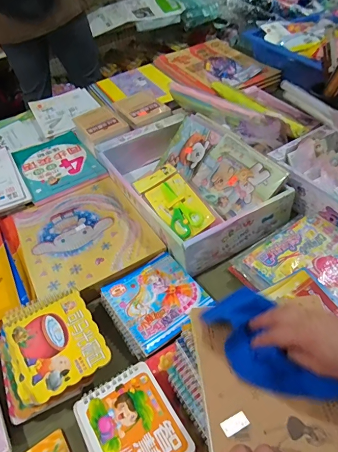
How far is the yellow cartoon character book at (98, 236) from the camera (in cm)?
72.3
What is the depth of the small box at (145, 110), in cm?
96.3
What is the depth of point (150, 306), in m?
0.598
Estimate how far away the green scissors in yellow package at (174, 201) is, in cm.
69.8
